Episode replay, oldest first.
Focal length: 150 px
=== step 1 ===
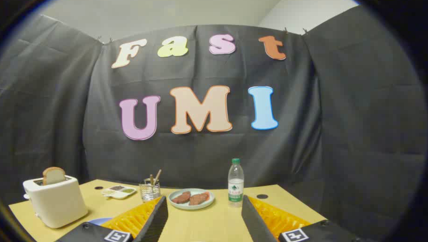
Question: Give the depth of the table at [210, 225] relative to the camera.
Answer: About 41.6 cm.

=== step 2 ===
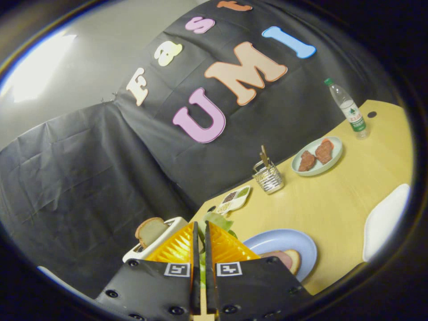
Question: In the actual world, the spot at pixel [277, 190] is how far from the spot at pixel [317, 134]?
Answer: About 45.5 cm.

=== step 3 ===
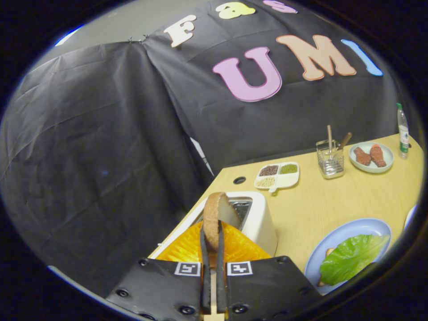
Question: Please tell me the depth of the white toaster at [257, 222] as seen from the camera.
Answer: About 16.6 cm.

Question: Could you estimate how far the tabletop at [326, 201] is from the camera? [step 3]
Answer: About 30.5 cm.

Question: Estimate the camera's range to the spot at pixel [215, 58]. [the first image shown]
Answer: About 106.8 cm.

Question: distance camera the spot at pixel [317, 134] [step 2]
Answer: About 63.7 cm.

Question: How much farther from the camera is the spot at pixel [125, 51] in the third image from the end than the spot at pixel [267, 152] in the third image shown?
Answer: 30.9 cm.

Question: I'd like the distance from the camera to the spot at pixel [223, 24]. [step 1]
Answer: About 114.8 cm.

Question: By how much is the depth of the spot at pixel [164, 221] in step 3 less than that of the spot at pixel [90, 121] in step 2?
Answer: 22.5 cm.

